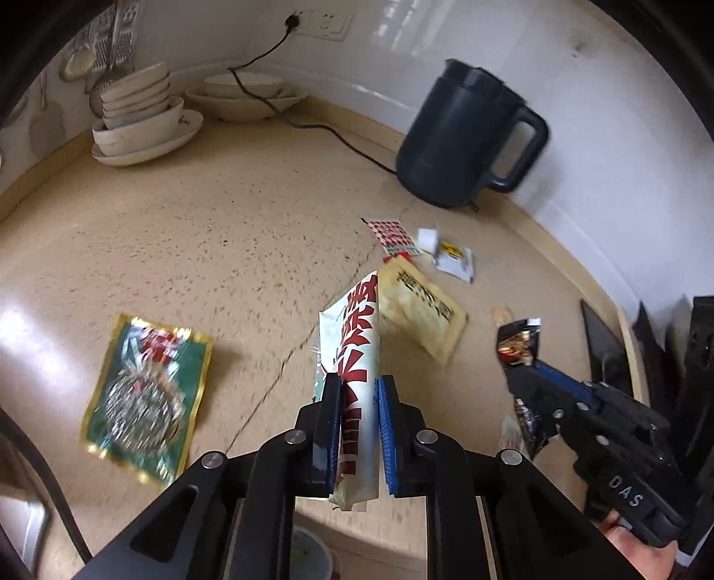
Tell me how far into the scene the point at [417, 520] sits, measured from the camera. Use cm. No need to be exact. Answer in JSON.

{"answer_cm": 17}

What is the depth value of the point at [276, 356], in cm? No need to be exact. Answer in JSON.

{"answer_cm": 22}

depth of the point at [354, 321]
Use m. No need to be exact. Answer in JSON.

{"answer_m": 0.14}

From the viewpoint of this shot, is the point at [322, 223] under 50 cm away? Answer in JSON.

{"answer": true}

